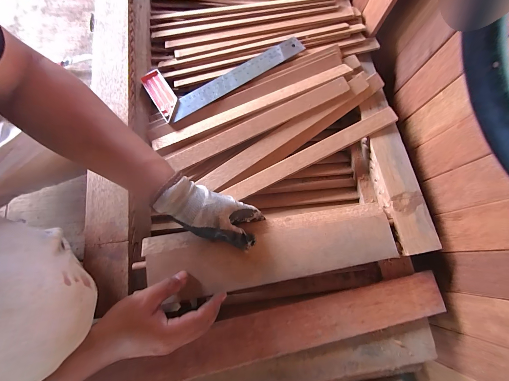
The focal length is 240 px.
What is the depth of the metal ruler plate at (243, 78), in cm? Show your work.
Endpoints: (176, 111), (301, 42)
Physical size ≈ 27.2 cm
Size in the image = √((301 − 176)² + (111 − 42)²) = 143 px
Distance from the camera = focal length × physical size ÷ size in the image = 240 × 27.2 ÷ 143 = 45.7 cm
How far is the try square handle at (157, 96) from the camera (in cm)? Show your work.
Endpoints: (142, 76), (171, 121)
Physical size ≈ 10.1 cm
Size in the image = √((171 − 142)² + (121 − 76)²) = 54 px
Distance from the camera = focal length × physical size ÷ size in the image = 240 × 10.1 ÷ 54 = 44.9 cm
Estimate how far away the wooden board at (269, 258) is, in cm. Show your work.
Endpoints: (146, 272), (391, 231)
Physical size ≈ 37.9 cm
Size in the image = √((391 − 146)² + (272 − 231)²) = 248 px
Distance from the camera = focal length × physical size ÷ size in the image = 240 × 37.9 ÷ 248 = 36.7 cm
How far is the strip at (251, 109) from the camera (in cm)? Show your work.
Endpoints: (153, 147), (350, 67)
Physical size ≈ 38.8 cm
Size in the image = √((350 − 153)² + (147 − 67)²) = 213 px
Distance from the camera = focal length × physical size ÷ size in the image = 240 × 38.8 ÷ 213 = 43.7 cm
